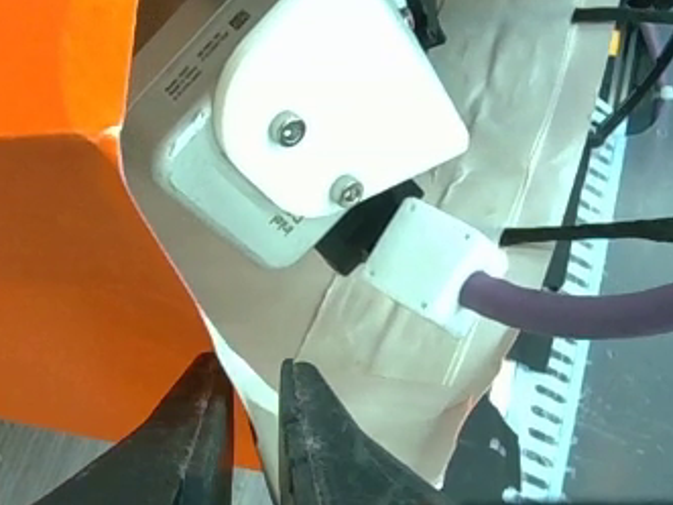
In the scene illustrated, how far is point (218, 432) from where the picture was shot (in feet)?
0.396

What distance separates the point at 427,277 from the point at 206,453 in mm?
68

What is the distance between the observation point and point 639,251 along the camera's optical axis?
49.6cm

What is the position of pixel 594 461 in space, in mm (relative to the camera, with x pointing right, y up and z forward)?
(126, -103, 443)

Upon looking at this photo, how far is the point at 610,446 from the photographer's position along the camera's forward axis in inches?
17.69

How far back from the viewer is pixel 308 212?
5.84 inches

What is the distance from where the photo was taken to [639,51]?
0.523m

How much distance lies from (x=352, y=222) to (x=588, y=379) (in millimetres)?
324

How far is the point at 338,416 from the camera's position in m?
0.111

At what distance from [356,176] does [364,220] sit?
0.62 inches

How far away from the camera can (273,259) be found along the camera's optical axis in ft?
0.503

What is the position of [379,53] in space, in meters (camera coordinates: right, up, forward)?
(0.006, 0.032, 0.142)

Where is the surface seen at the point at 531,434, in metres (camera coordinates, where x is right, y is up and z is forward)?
(0.093, -0.088, 0.430)

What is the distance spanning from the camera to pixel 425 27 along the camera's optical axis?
208 mm

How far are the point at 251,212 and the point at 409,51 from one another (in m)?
0.037

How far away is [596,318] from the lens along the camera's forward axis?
0.141 meters

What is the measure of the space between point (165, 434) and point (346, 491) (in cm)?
2.7
